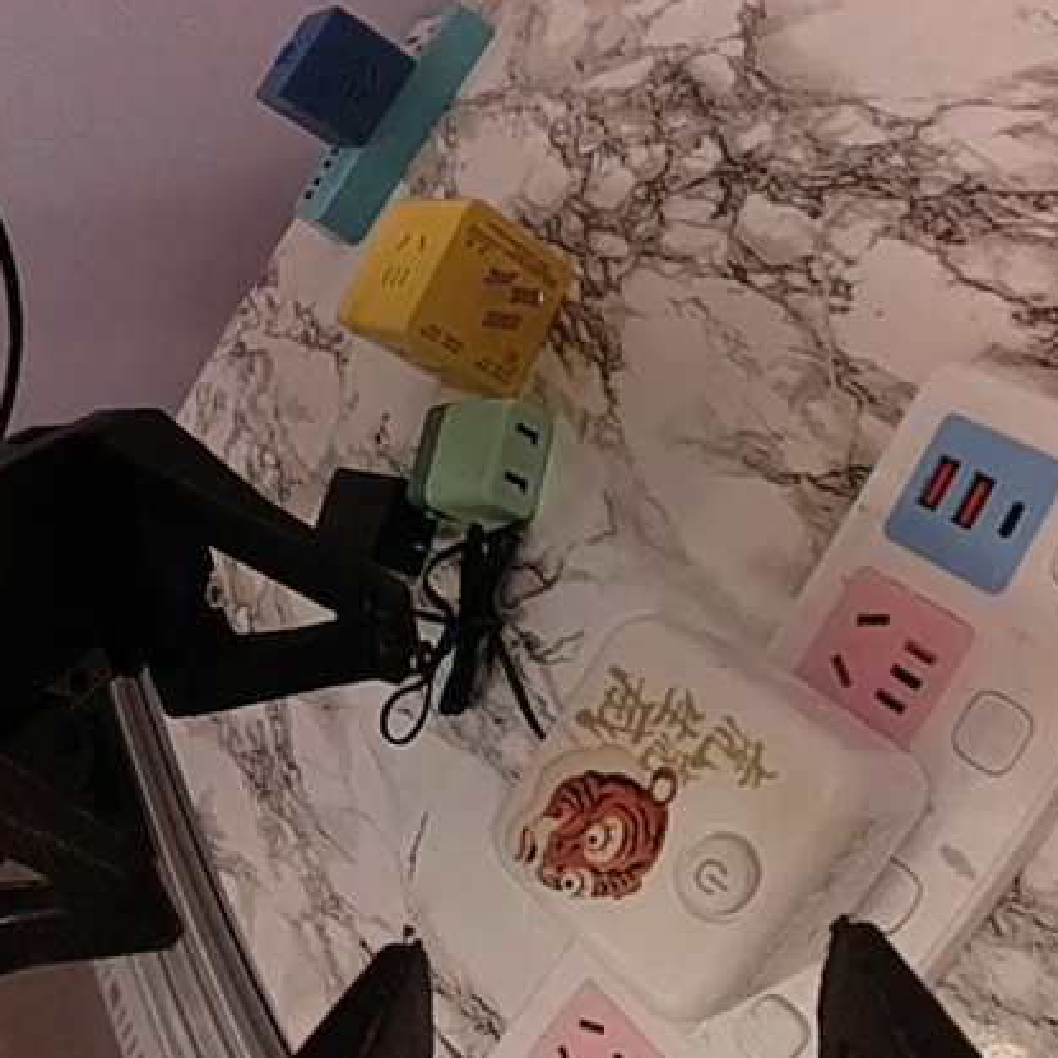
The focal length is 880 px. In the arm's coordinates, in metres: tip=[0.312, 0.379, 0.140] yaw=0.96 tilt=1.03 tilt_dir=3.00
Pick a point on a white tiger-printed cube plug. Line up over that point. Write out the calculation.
White tiger-printed cube plug: at (702, 811)
Spot straight below the gripper: (783, 957)
Offset right in the image ≈ -0.011 m
Offset up in the image ≈ 0.024 m
Image right, in the arm's axes = (cos(yaw), sin(yaw)) = (cos(0.96), sin(0.96)) = (0.574, 0.819)
Image up, in the arm's axes = (-sin(yaw), cos(yaw)) = (-0.819, 0.574)
Move = offset right × image right + offset up × image up = -0.011 × (0.574, 0.819) + 0.024 × (-0.819, 0.574) = (-0.026, 0.005) m
Target = tip + move = (0.312, 0.379) + (-0.026, 0.005) = (0.286, 0.384) m
Length of the move = √((-0.026)² + 0.005²) = 0.026 m
Lined up to begin with (within 0.02 m)? 0.026 ≥ 0.02, so no
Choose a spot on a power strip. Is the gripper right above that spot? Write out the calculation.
Power strip: at (985, 610)
Spot straight below the gripper: (783, 957)
Offset right in the image ≈ 0.027 m
Offset up in the image ≈ 0.066 m
Image right, in the arm's axes = (cos(yaw), sin(yaw)) = (cos(0.96), sin(0.96)) = (0.574, 0.819)
Image up, in the arm's axes = (-sin(yaw), cos(yaw)) = (-0.819, 0.574)
Move = offset right × image right + offset up × image up = 0.027 × (0.574, 0.819) + 0.066 × (-0.819, 0.574) = (-0.039, 0.060) m
Target = tip + move = (0.312, 0.379) + (-0.039, 0.060) = (0.273, 0.439) m
Length of the move = √((-0.039)² + 0.060²) = 0.072 m
Lined up (within 0.02 m)? 0.072 ≥ 0.02, so no
